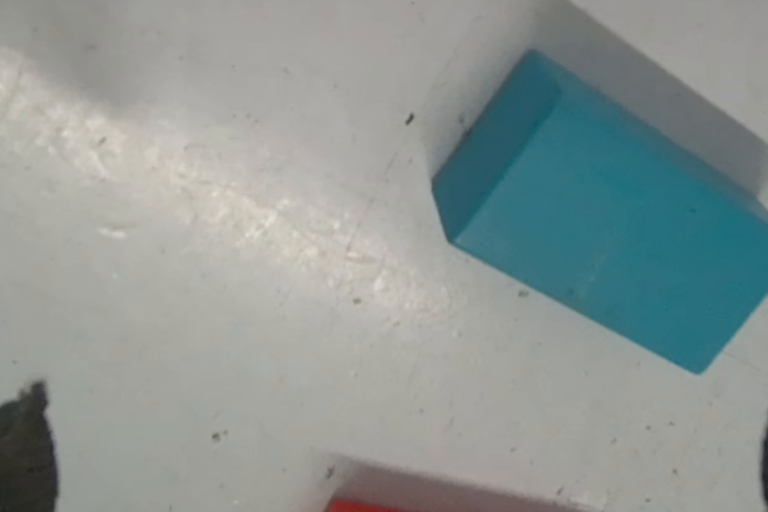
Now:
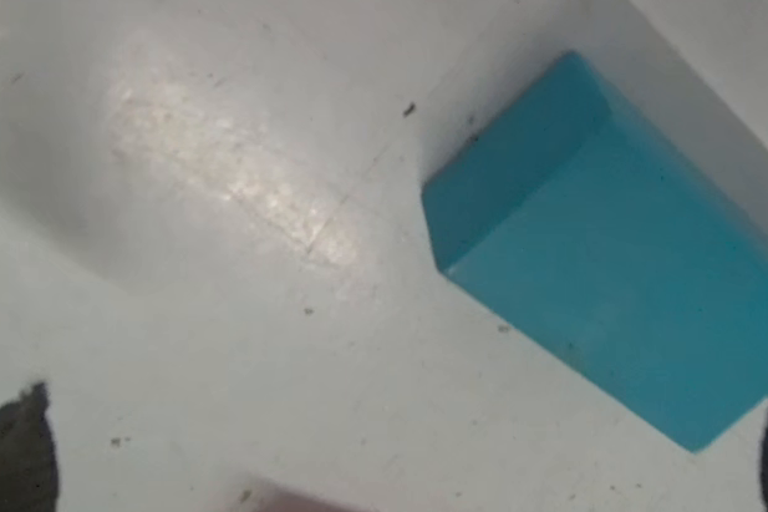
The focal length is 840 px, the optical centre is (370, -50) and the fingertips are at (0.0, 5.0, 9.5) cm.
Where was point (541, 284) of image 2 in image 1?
[535, 244]
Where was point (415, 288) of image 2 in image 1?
[441, 268]
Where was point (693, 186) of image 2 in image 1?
[649, 144]
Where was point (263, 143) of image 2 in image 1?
[297, 164]
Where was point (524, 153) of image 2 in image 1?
[504, 139]
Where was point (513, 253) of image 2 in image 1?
[512, 225]
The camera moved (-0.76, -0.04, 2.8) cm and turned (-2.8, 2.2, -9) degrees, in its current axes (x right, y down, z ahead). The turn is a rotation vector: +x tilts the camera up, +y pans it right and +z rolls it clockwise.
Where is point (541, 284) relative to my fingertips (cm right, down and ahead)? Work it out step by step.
In image 1: (535, 244)
Lens distortion: small
Without the rotation = (535, 244) rotated by (2.8, -2.2, 9) degrees = (456, 216)
Disparity in x = 456 - 541 = -85 px
Pixels from centre = 456 - 370 = 86 px
Depth = (focal length * move right - pixels from centre * move ahead) / disparity = (840 * (-0.76) - 86 * 2.8) / (-85) = (-638.4 - 240.8) / (-85) = -879.2 / (-85) = 10.3 cm
Right of the camera ~ 2.1 cm
Down from the camera ~ 3.8 cm
From the fingertips = (right, down, depth) - fingertips = (2.1, 3.8, 10.3) - (0.0, 5.0, 9.5) = (2.1, -1.2, 0.8) cm
Is that point where the fingertips would close? maybe
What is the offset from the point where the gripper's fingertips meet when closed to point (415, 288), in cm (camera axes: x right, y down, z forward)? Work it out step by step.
In image 1: (441, 268)
Lens distortion: small
Without the rotation = (441, 268) rotated by (2.8, -2.2, 9) degrees = (361, 226)
Disparity in y = 226 - 288 = -62 px
Pixels from centre = 226 - (-50) = 276 px
Depth = (focal length * move down - pixels from centre * move ahead) / disparity = (840 * (-0.04) - 276 * 2.8) / (-62) = (-33.6 - 772.8) / (-62) = -806.4 / (-62) = 13.0 cm
Right of the camera ~ 0.7 cm
Down from the camera ~ 4.9 cm
From the fingertips = (right, down, depth) - fingertips = (0.7, 4.9, 13.0) - (0.0, 5.0, 9.5) = (0.7, -0.1, 3.5) cm
Is that point where the fingertips would close? no
